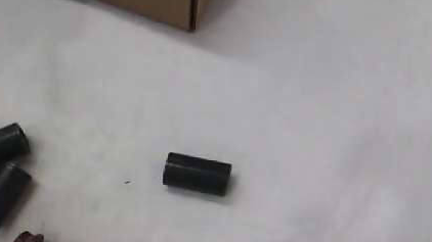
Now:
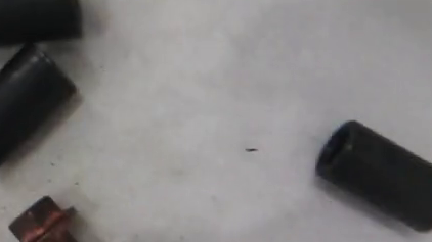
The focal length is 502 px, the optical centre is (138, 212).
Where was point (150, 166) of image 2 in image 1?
[80, 206]
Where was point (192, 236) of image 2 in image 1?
[110, 235]
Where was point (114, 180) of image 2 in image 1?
[62, 218]
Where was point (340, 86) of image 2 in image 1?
[165, 140]
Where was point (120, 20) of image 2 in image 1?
[48, 140]
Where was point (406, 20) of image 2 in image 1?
[188, 101]
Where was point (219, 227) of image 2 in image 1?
[123, 227]
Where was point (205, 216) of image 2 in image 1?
[114, 223]
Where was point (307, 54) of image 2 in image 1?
[144, 130]
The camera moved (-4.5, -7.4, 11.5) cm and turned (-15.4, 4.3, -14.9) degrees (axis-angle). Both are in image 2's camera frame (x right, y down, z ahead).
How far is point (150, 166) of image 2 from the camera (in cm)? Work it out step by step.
Same point in image 1: (80, 206)
Lens distortion: small
With the camera's turn undone = (80, 206) rotated by (15.4, -4.3, 14.9) degrees = (60, 47)
Parallax in y = 47 − 166 = -119 px
Pixels from centre = 47 − 212 = -165 px
Depth = (focal length × move down − pixels from centre × move ahead) ÷ parallax = (502 × (-7.4) − (-165) × 11.5) ÷ (-119) = (-3714.8 − (-1897.5)) ÷ (-119) = -1817.3 ÷ (-119) = 15.3 cm
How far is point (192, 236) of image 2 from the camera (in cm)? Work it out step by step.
Same point in image 1: (110, 235)
Lens distortion: small
With the camera's turn undone = (110, 235) rotated by (15.4, -4.3, 14.9) degrees = (84, 86)
Parallax in y = 86 − 236 = -150 px
Pixels from centre = 86 − 212 = -126 px
Depth = (focal length × move down − pixels from centre × move ahead) ÷ parallax = (502 × (-7.4) − (-126) × 11.5) ÷ (-150) = (-3714.8 − (-1449)) ÷ (-150) = -2265.8 ÷ (-150) = 15.1 cm
